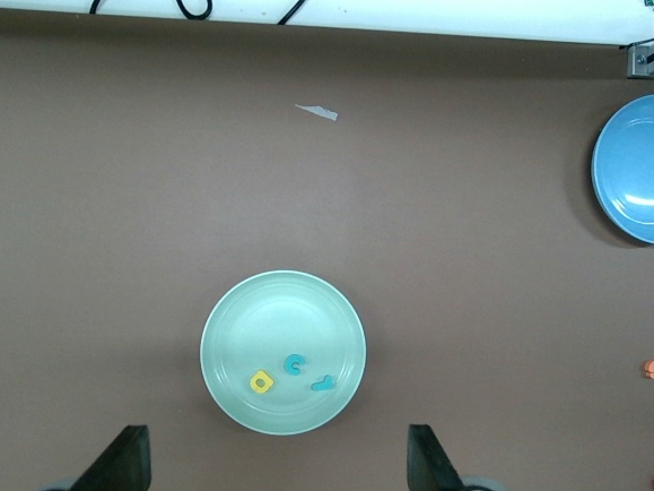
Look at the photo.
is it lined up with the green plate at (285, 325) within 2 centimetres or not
no
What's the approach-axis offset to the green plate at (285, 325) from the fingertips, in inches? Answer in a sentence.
In the gripper's forward direction, the gap from the tips to the green plate at (285, 325) measures 14.9 inches.
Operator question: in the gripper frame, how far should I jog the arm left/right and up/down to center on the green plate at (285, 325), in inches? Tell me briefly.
You'd move 0.7 inches left and 1.6 inches down.
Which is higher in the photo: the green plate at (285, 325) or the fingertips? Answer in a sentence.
In the photo, the green plate at (285, 325) appears higher than the fingertips.
